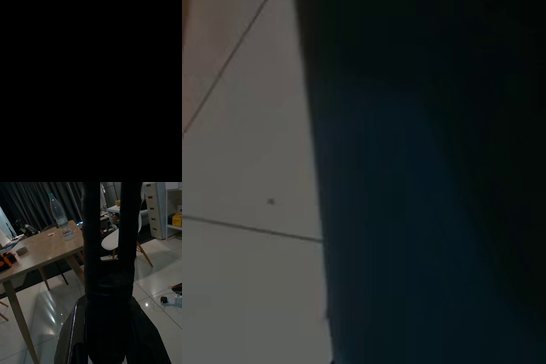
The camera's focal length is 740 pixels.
distance from camera to the spot at (428,228) (inches)? Leave out the unit.
1.9
distance from camera to the spot at (515,60) (inches)? Leave out the unit.
1.7
distance from camera to the spot at (473,226) (inches)? Leave out the unit.
1.8
distance from camera to the spot at (441,206) (inches)? Leave out the unit.
1.8
